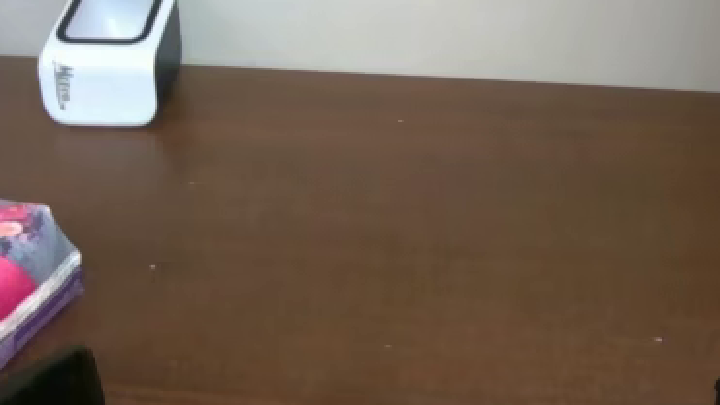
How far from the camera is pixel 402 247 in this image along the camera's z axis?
396 mm

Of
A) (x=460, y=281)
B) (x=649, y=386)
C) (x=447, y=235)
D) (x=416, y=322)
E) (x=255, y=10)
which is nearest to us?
(x=649, y=386)

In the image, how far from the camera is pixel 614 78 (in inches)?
23.72

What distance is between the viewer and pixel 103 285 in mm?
367

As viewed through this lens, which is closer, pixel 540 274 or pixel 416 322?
pixel 416 322

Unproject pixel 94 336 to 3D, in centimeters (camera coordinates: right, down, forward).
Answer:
(-13.4, 6.7, 33.6)

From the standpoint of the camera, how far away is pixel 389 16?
1.931 ft

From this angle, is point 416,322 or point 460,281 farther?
point 460,281

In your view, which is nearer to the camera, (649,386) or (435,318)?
(649,386)

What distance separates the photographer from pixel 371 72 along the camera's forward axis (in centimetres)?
62.5

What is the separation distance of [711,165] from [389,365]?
331 mm

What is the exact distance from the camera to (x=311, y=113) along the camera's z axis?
0.548 m

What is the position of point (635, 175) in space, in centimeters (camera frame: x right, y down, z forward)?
(21.2, -2.1, 47.0)

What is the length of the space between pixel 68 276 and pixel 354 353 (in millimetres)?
145

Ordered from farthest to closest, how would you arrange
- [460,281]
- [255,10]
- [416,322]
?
1. [255,10]
2. [460,281]
3. [416,322]

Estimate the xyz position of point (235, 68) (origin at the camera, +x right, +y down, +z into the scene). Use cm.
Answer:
(-12.3, -13.4, 62.9)

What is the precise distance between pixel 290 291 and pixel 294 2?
331 mm

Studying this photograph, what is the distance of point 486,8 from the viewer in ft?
1.883

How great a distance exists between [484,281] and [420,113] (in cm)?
22.2

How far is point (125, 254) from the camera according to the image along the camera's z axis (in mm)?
389

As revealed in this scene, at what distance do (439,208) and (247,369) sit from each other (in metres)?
0.175

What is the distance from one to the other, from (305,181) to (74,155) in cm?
17.7

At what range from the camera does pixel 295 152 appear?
19.40 inches
